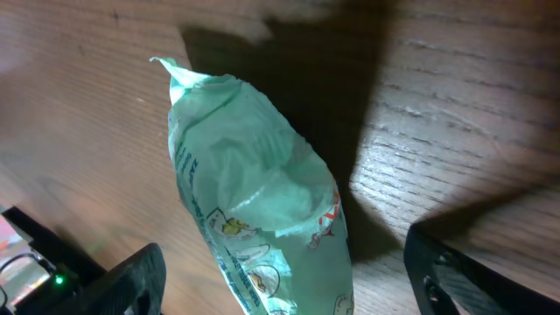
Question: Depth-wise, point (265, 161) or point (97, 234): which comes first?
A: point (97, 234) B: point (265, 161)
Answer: B: point (265, 161)

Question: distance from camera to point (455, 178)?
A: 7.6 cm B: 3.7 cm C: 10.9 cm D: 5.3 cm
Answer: A: 7.6 cm

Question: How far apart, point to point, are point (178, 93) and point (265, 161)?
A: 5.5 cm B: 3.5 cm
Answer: B: 3.5 cm

